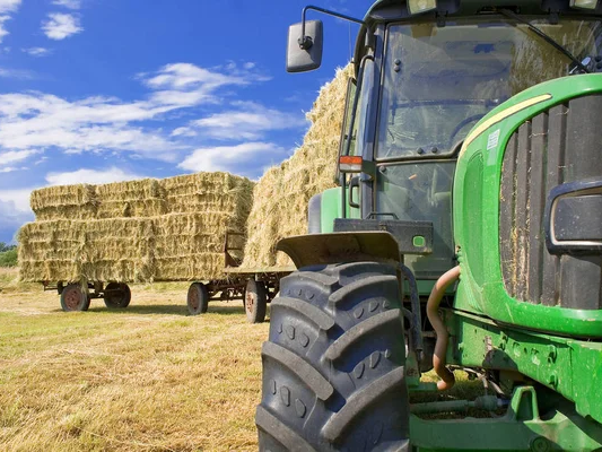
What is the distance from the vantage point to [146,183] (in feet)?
52.5

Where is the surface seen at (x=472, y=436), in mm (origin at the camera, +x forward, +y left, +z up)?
(2063, -594, -729)

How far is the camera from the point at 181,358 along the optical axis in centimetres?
630

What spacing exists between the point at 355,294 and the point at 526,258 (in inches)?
23.3

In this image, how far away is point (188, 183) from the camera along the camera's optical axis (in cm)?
1542

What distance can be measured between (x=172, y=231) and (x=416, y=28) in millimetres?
12650

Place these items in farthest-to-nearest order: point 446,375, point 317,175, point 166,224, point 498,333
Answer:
point 166,224 → point 317,175 → point 446,375 → point 498,333

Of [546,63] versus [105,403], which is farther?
[105,403]

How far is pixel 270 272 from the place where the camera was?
1100 centimetres

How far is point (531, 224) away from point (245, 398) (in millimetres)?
3271

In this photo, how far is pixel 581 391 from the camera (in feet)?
5.54

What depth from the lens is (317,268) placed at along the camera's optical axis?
241cm

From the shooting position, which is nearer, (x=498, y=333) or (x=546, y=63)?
(x=498, y=333)

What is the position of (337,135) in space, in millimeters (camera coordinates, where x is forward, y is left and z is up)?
(12767, -770, 1937)

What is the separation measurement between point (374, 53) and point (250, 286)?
8.20 meters

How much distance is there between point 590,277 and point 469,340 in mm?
1061

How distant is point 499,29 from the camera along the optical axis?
3.19 m

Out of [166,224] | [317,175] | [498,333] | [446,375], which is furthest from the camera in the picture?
[166,224]

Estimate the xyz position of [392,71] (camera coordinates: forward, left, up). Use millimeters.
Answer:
(3261, -499, 841)

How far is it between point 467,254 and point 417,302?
0.29 m

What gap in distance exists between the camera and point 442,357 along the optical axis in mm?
2734

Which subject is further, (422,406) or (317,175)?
(317,175)

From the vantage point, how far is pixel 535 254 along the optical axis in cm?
186
